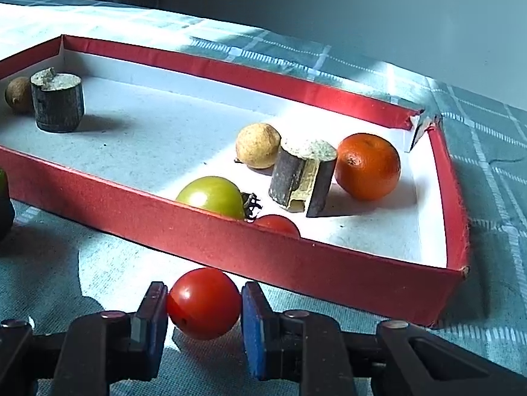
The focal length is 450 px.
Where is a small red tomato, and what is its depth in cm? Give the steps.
Pixel: (202, 299)
Opposite edges: (179, 278), (230, 329)
Size in the image = √((230 − 179)² + (329 − 278)²) = 72 px
True size ≈ 2.3 cm
Depth = focal length × true size / size in the image = 450 × 2.3 / 72 = 14.4 cm
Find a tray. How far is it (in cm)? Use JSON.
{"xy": [166, 116], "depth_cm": 32.5}
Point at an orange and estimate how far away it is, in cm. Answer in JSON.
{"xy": [366, 165], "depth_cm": 25.0}
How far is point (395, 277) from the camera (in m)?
0.172
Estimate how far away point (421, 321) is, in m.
0.181
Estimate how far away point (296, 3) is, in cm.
110.5
